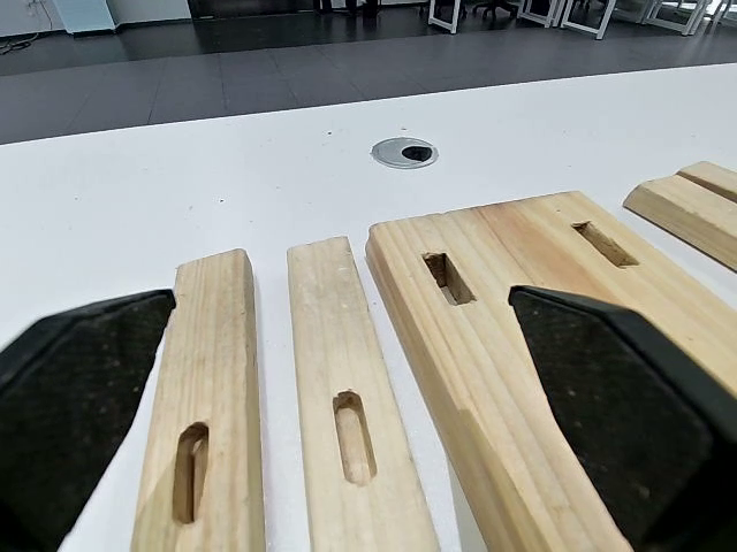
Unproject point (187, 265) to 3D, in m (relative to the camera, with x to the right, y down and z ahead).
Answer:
(-0.102, -0.014, 0.202)

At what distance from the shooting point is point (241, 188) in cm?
28.9

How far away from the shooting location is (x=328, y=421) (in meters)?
0.13

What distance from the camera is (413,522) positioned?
4.25 inches

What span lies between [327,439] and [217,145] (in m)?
0.32

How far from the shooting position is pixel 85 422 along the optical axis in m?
0.07

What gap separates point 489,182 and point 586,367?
260mm

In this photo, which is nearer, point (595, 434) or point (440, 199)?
point (595, 434)

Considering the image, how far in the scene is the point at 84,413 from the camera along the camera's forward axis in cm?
6.5

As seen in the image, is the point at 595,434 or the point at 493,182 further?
the point at 493,182

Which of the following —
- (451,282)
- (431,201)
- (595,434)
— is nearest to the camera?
(595,434)

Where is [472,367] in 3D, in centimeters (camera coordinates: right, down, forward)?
(4.4, 3.1, 14.0)

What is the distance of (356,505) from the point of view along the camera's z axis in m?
0.11

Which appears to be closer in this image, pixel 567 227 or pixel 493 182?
pixel 567 227

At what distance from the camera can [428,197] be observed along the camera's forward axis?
0.28 metres

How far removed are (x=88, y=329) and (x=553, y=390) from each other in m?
0.10

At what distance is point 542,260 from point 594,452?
137 mm

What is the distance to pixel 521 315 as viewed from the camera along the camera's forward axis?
0.298 ft

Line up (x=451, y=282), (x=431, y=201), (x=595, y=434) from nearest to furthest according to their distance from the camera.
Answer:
(x=595, y=434) → (x=451, y=282) → (x=431, y=201)

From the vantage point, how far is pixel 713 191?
0.819ft

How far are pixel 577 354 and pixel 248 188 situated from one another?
27.6 cm

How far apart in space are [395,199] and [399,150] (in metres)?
0.09

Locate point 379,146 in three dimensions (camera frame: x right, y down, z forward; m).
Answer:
(0.015, -0.140, 0.340)
